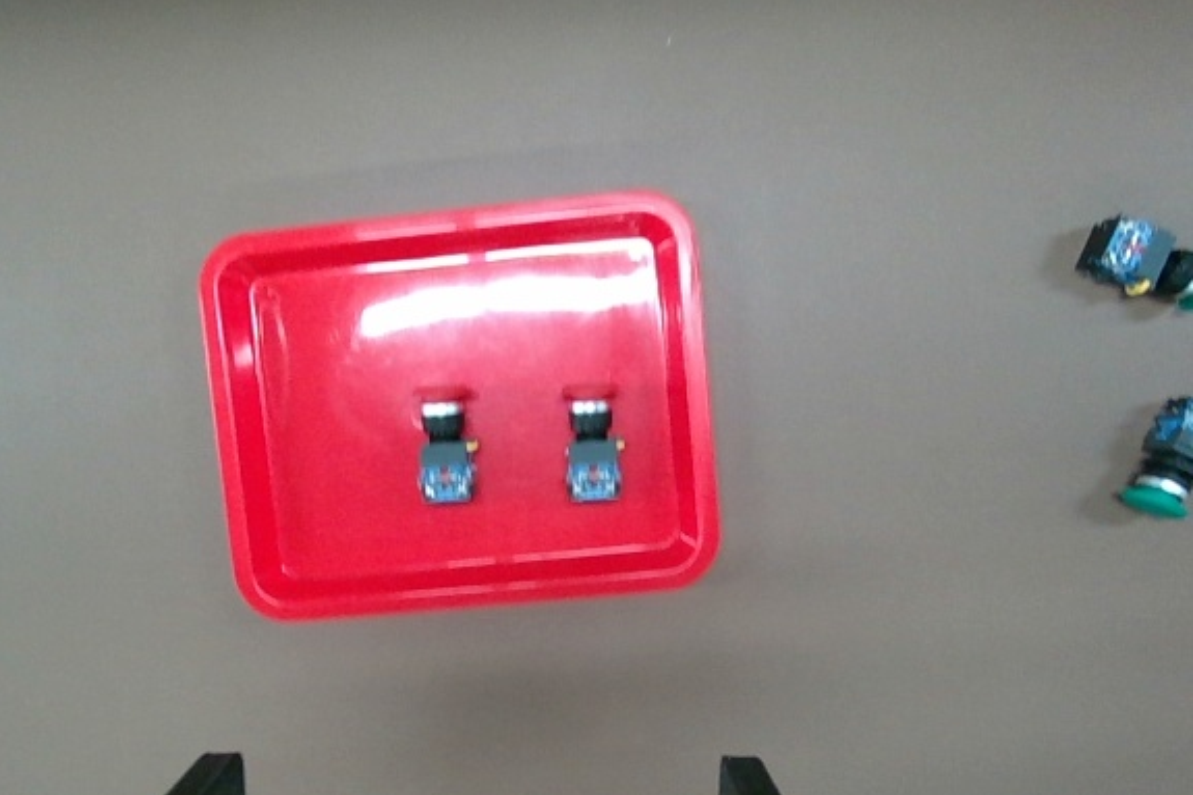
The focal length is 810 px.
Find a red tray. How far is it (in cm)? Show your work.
Pixel: (513, 306)
Edge pixels: (218, 436), (706, 383)
Size in the image = sqrt((706 - 218)^2 + (436 - 383)^2) = 491 px
True size ≈ 32.9 cm
Distance from the camera = focal length * true size / size in the image = 810 * 32.9 / 491 = 54.3 cm
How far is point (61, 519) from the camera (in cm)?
57.8
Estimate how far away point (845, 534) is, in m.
0.558
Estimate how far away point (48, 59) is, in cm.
55.2
